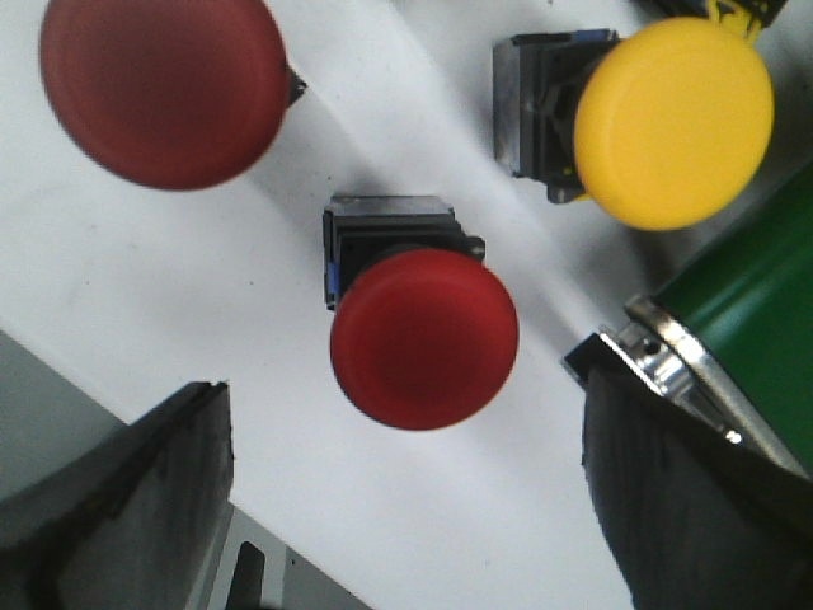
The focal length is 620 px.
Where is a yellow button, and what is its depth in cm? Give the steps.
Pixel: (676, 107)
Edges: (588, 82), (758, 167)
Size in pixels = sqrt((758 - 588)^2 + (167 - 82)^2) = 190 px
Physical size: about 3.7 cm
Distance = focal length * physical size / size in pixels = 620 * 3.7 / 190 = 12.1 cm
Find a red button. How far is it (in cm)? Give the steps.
Pixel: (424, 336)
Edges: (330, 339), (517, 339)
Size in pixels = 517 - 330 = 187 px
Physical size: about 3.8 cm
Distance = focal length * physical size / size in pixels = 620 * 3.8 / 187 = 12.6 cm
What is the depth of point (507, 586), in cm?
24.6
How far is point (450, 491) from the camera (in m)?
0.228
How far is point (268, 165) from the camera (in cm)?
18.1
